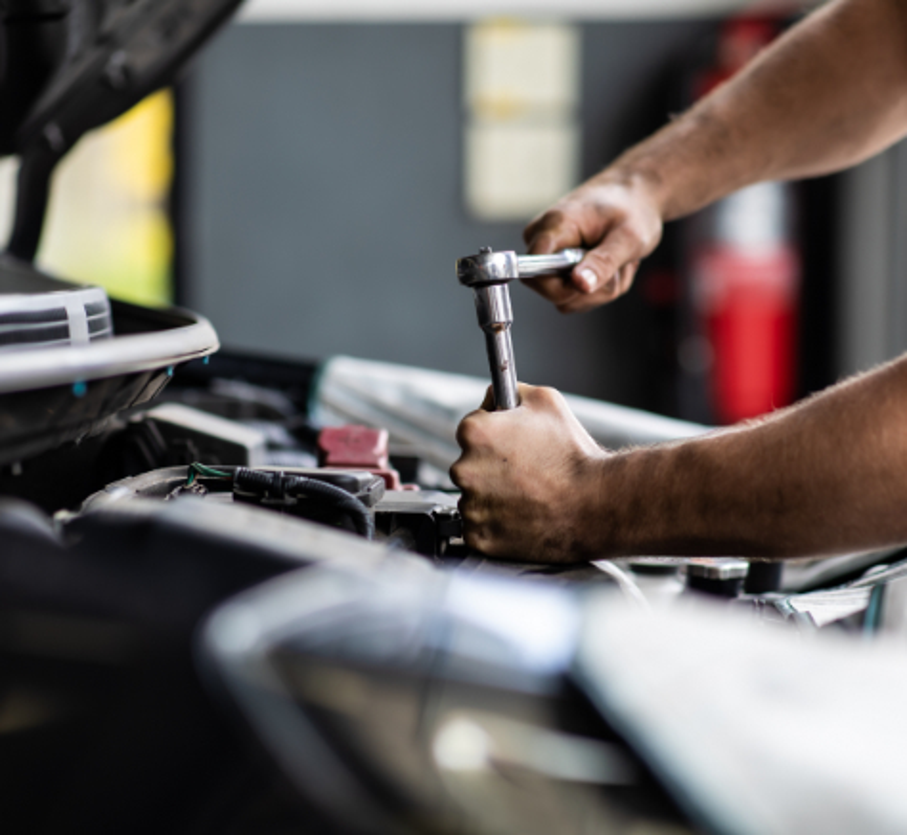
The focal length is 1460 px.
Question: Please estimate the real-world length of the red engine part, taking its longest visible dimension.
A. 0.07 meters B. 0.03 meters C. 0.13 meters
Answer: A

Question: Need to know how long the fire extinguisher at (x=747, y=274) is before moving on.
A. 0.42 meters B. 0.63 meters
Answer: B

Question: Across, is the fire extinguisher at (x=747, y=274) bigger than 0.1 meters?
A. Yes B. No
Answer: A

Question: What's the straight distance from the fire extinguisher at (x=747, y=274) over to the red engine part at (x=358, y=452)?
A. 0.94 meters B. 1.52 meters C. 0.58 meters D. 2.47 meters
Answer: B

